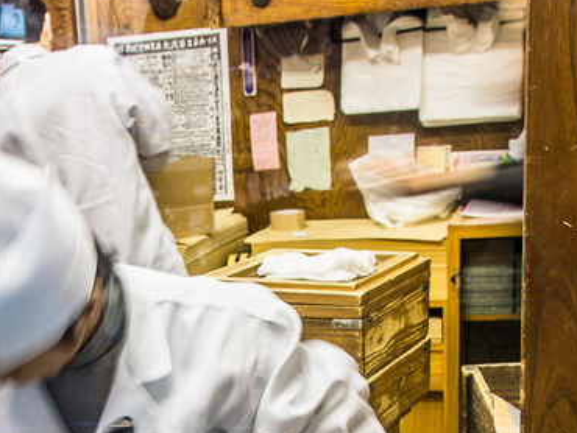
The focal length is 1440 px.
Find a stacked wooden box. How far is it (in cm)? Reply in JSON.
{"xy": [367, 323], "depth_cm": 240.5}
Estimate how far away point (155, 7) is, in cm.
262.7
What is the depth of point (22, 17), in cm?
245.1
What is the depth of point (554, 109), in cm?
156.3
